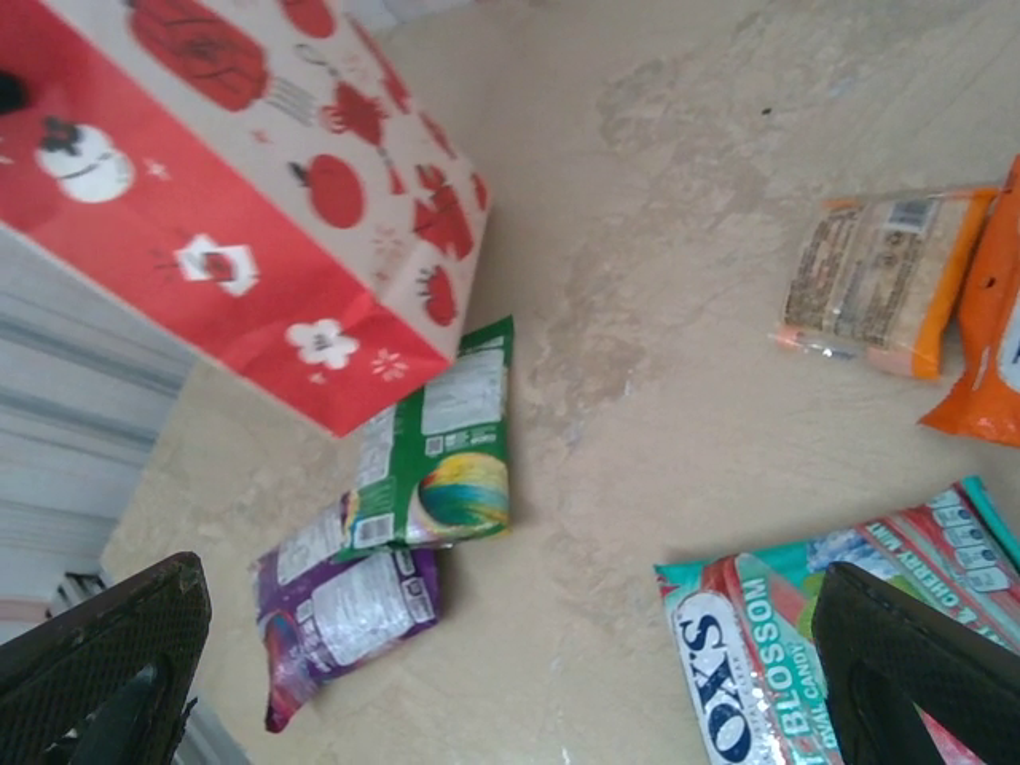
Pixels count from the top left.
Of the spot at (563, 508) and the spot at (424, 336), the spot at (563, 508) is lower.
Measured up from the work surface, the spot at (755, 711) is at 3 centimeters.
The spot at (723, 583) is 3 centimeters above the work surface.
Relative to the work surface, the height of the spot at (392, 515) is 4 centimeters.
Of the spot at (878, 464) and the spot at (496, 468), the spot at (878, 464) is lower.
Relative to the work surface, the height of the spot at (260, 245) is 19 centimeters.
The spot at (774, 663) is 3 centimeters above the work surface.
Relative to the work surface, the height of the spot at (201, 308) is 19 centimeters.
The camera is 32 centimeters above the work surface.
